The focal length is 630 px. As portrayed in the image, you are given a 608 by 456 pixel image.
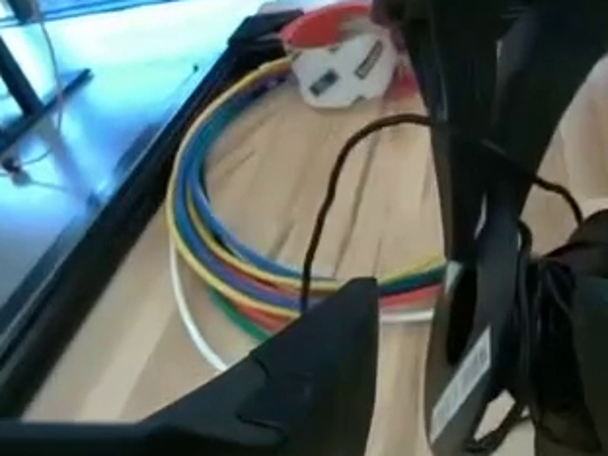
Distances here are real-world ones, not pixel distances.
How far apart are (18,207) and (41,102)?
782 millimetres

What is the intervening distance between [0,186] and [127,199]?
2185 millimetres

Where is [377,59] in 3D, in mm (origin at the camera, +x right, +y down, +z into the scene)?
(56, -127, 467)

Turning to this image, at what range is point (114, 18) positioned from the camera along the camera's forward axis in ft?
11.91

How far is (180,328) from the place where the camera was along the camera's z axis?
0.35 metres

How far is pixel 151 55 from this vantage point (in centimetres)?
308.7

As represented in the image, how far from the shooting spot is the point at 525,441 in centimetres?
24.1

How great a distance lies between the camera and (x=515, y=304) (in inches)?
5.50

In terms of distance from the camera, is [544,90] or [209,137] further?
[209,137]

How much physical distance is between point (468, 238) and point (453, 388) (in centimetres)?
3.7

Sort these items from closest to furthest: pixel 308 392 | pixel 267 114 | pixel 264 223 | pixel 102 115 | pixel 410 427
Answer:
pixel 308 392, pixel 410 427, pixel 264 223, pixel 267 114, pixel 102 115

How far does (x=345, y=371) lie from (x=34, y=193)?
94.90 inches

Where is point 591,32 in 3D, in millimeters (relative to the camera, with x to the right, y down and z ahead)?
(70, -48, 142)

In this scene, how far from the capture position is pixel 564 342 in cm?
13.7

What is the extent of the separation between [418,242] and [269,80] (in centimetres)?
25.1

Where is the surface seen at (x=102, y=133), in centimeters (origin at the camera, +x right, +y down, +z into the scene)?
(-76.3, -36.8, 256.4)

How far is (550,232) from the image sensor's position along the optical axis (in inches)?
12.72

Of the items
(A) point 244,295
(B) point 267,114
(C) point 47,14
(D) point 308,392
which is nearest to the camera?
(D) point 308,392

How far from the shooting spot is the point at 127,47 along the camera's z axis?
10.659 ft

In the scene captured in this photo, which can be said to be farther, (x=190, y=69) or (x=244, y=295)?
(x=190, y=69)

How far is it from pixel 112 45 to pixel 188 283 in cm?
322.0

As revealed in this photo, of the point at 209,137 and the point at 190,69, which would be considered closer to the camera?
the point at 209,137

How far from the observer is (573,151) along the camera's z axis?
37.1 centimetres
